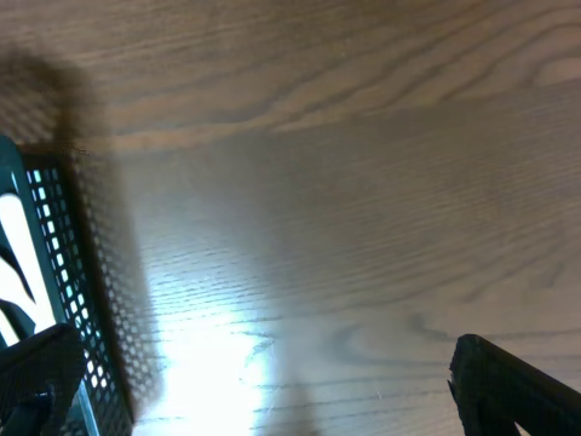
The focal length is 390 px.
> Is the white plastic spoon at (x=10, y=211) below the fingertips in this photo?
no
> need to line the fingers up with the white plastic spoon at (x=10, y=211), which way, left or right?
left
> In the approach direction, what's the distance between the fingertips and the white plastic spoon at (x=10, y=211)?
21.6 cm
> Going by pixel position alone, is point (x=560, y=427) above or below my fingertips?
below
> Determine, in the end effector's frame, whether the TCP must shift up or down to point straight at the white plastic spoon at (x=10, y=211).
down
